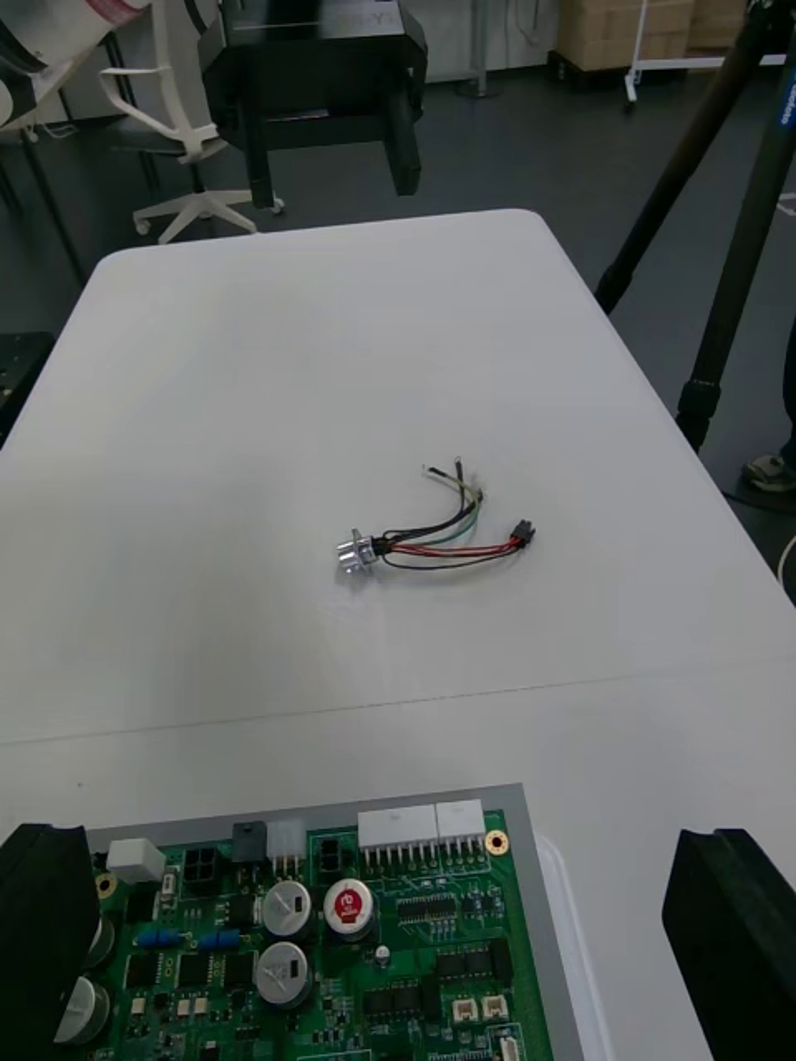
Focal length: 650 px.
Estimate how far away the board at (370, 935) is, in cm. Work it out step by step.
Physical size ≈ 15.7 cm
Endpoints: (115, 935), (528, 935)
Size in the image = 528 − 115 = 413 px
Distance from the camera = focal length × physical size ÷ size in the image = 650 × 15.7 ÷ 413 = 24.7 cm
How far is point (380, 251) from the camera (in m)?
1.025
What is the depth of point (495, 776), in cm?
41.4
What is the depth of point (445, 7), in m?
3.965
